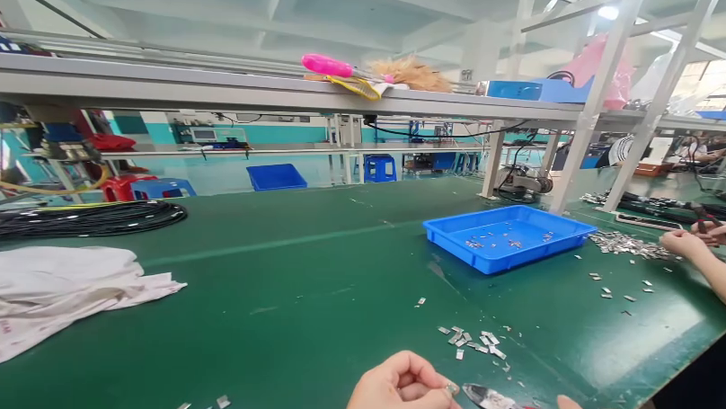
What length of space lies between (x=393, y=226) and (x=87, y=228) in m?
0.81

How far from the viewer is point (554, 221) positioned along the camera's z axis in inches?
27.79

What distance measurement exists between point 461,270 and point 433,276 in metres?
0.06

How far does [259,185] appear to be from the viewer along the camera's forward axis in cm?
322.6

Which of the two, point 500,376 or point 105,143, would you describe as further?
point 105,143

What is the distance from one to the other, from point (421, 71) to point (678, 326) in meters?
0.73

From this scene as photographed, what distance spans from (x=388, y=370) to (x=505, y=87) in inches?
31.03

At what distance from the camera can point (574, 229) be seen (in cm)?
63.6

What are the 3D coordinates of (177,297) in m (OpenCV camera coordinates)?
(-0.302, 0.209, 0.527)

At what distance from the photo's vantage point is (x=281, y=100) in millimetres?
533

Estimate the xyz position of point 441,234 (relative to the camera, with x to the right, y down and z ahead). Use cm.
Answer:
(18.4, 9.3, 62.2)

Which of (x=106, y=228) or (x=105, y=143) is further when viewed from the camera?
(x=105, y=143)

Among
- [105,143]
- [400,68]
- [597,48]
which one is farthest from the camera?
[105,143]

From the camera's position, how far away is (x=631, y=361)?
279 millimetres

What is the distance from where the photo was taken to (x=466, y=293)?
0.46 m

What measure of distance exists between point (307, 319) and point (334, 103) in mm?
476

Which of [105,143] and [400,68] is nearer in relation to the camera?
[400,68]

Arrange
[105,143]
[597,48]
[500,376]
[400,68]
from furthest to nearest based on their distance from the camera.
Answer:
[105,143], [597,48], [400,68], [500,376]

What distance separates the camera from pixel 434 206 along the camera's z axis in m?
0.97

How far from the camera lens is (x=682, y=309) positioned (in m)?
0.36

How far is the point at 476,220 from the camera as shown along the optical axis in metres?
0.75

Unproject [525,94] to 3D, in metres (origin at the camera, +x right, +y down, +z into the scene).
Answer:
(0.396, -0.358, 0.635)

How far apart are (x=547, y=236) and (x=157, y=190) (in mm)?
2987
